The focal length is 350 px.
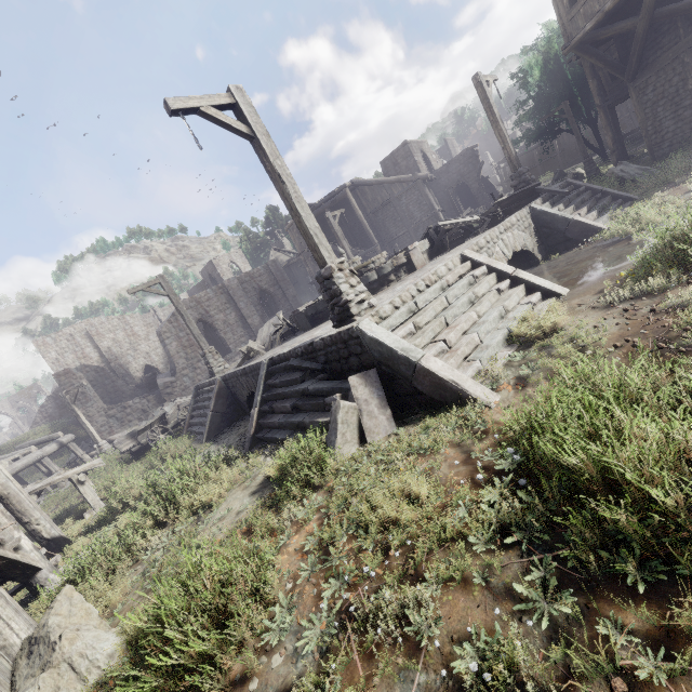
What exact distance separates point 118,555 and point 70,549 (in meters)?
3.68

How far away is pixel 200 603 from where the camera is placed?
3184 mm

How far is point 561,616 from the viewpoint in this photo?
6.72ft

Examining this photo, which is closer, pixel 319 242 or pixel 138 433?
pixel 319 242

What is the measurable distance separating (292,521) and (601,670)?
3419 mm

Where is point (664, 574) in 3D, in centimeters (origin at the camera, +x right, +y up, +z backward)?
(184, -132, -200)

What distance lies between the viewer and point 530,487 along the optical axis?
305 centimetres

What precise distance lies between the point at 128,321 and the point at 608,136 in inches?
1963

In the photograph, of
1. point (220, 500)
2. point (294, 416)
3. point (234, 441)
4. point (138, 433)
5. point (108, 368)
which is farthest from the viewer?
point (108, 368)

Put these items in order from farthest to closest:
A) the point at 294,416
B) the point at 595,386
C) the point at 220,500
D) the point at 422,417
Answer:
the point at 294,416 > the point at 220,500 > the point at 422,417 > the point at 595,386

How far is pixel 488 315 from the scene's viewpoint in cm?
646

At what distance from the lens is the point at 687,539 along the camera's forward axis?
205 cm

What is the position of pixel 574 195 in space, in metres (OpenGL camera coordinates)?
(7.67, 5.06, -11.60)

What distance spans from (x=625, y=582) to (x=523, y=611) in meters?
0.62

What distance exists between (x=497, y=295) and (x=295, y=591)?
615 centimetres

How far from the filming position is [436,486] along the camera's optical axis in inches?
144

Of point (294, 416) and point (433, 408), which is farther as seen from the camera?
point (294, 416)

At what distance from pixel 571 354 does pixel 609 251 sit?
4.81 m

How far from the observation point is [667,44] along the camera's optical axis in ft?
46.0

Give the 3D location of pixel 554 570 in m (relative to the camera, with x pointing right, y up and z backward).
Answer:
(1.35, -1.45, -2.24)

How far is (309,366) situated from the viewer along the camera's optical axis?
7195mm

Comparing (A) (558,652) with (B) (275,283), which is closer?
(A) (558,652)

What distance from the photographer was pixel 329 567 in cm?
338
